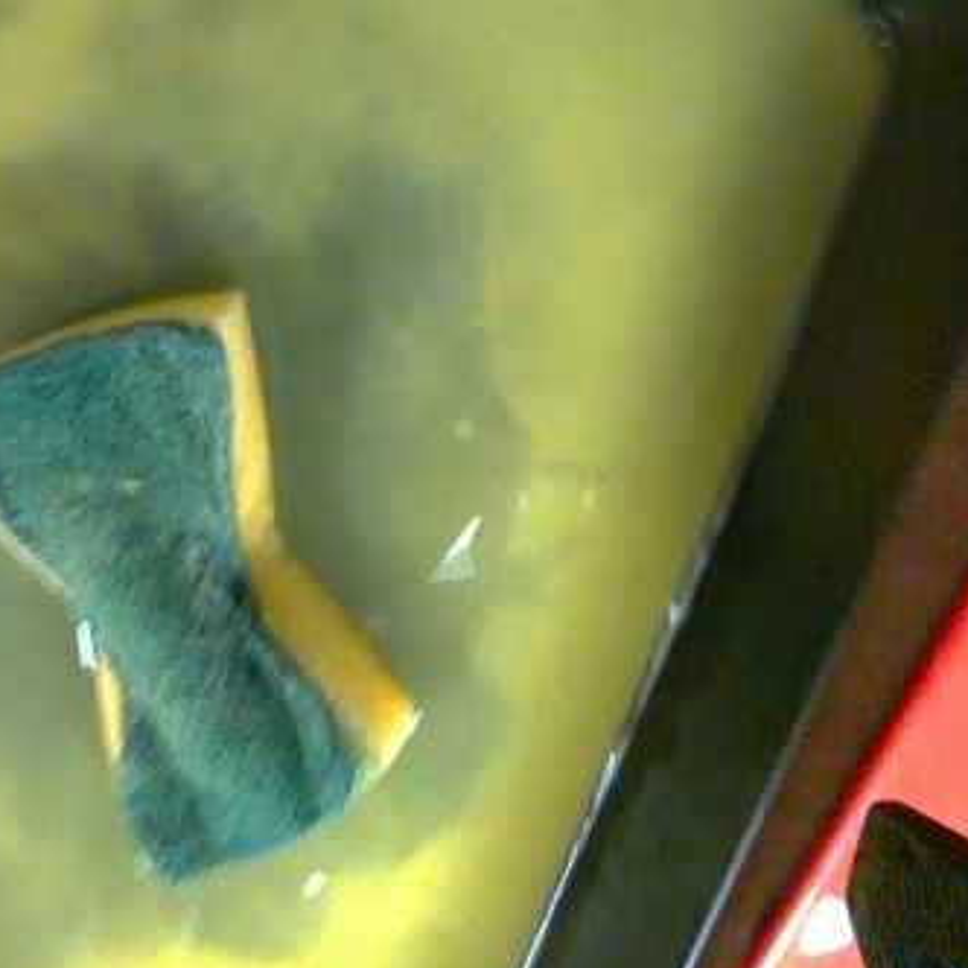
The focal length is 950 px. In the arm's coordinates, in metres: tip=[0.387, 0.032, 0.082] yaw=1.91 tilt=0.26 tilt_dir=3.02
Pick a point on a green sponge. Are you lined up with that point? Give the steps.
Green sponge: pixel (94, 438)
Spot straight below the gripper: (337, 600)
Offset right in the picture ≈ -0.038 m
Offset up in the picture ≈ 0.034 m
Picture right, in the arm's axes = (cos(yaw), sin(yaw)) = (cos(1.91), sin(1.91)) = (-0.333, 0.943)
Picture up, in the arm's axes = (-sin(yaw), cos(yaw)) = (-0.943, -0.333)
Move = offset right · picture right + offset up · picture up = -0.038 · (-0.333, 0.943) + 0.034 · (-0.943, -0.333) = (-0.019, -0.047) m
New position = tip + move = (0.387, 0.032) + (-0.019, -0.047) = (0.368, -0.015) m
Length of the move = √((-0.019)² + (-0.047)²) = 0.051 m
Lined up (within 0.02 m)? 0.051 ≥ 0.02, so no
